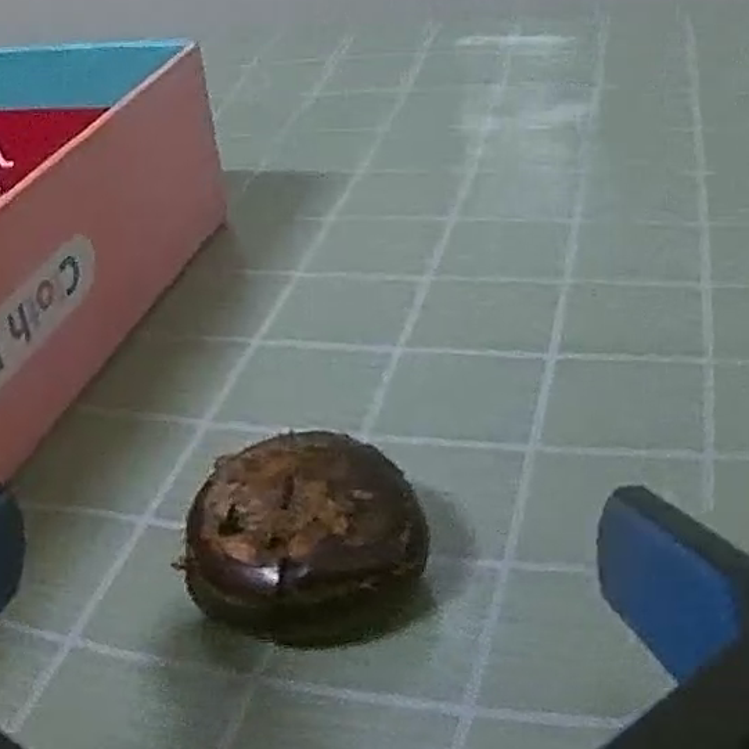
The dark brown round fruit located at [305, 529] width?
4.1 cm
